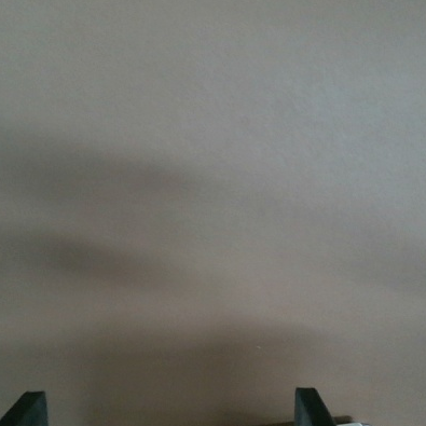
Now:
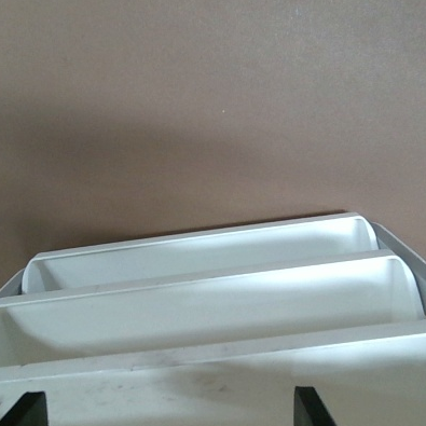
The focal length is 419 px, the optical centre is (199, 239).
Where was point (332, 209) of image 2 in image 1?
[341, 415]
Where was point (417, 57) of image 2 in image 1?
[403, 317]
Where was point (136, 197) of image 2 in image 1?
[186, 409]
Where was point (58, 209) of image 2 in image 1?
[121, 417]
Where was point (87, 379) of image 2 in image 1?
out of view
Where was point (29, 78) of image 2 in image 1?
[110, 324]
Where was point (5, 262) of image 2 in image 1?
out of view
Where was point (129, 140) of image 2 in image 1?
[185, 368]
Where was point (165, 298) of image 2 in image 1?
out of view
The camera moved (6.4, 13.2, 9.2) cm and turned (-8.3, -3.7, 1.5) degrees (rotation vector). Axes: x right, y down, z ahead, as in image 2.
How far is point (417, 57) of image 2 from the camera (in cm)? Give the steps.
Same point in image 1: (403, 317)
Lens distortion: small
Without the rotation = (403, 317) rotated by (8.3, 3.7, -1.5) degrees = (435, 251)
Parallax in y = 251 - 57 = 194 px
Pixels from centre = 251 - 239 = 12 px
Depth = (focal length * move down - pixels from centre * move ahead) / parallax = (419 * 13.2 - 12 * 9.2) / 194 = (5530.8 - 110.4) / 194 = 5420.4 / 194 = 27.9 cm
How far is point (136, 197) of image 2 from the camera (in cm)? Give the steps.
Same point in image 1: (186, 409)
Lens distortion: small
Without the rotation = (186, 409) rotated by (8.3, 3.7, -1.5) degrees = (217, 342)
Parallax in y = 342 - 197 = 145 px
Pixels from centre = 342 - 239 = 103 px
Depth = (focal length * move down - pixels from centre * move ahead) / parallax = (419 * 13.2 - 103 * 9.2) / 145 = (5530.8 - 947.6) / 145 = 4583.2 / 145 = 31.6 cm
